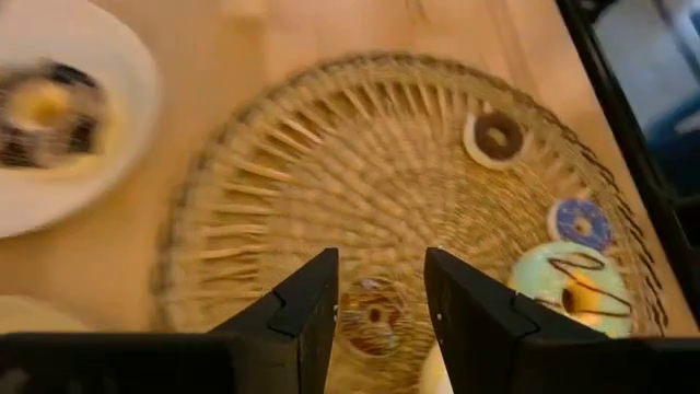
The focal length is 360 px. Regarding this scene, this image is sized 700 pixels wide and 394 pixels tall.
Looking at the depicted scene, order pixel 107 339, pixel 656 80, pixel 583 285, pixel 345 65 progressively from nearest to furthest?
pixel 107 339 → pixel 583 285 → pixel 345 65 → pixel 656 80

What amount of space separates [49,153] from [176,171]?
72 millimetres

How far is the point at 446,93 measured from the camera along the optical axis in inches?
12.62

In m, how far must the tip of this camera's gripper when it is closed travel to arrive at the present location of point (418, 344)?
0.152

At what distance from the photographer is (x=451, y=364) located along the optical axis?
8.7 cm

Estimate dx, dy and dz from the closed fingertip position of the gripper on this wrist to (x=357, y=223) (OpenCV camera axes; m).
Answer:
(-0.007, -0.002, 0.151)

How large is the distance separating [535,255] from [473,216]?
54mm

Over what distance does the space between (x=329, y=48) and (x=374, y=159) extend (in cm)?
11.8

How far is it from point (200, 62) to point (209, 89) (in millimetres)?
28

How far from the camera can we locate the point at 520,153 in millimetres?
285

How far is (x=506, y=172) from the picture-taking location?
300 mm

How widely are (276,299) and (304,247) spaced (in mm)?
179

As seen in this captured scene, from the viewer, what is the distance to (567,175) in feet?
1.015

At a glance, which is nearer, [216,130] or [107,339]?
[107,339]

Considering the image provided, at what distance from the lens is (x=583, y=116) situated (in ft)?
1.125

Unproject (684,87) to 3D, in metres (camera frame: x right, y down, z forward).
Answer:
(0.355, -0.122, 0.376)

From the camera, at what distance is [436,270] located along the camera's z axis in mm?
95

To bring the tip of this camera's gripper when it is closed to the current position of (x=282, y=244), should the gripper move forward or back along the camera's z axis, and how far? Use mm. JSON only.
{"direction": "forward", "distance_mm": 136}

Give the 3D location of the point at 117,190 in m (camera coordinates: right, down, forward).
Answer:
(-0.163, -0.007, 0.243)

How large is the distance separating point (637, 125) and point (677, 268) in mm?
139

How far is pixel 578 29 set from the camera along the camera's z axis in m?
0.386

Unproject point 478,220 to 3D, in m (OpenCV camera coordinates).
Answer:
(0.099, 0.016, 0.278)

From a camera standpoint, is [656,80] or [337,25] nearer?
[337,25]

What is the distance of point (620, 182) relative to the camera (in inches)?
12.51

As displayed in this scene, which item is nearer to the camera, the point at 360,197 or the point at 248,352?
the point at 248,352

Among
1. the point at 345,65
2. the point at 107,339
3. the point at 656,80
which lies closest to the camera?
the point at 107,339

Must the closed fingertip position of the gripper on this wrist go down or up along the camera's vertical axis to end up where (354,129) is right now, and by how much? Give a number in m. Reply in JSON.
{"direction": "up", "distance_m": 0.077}
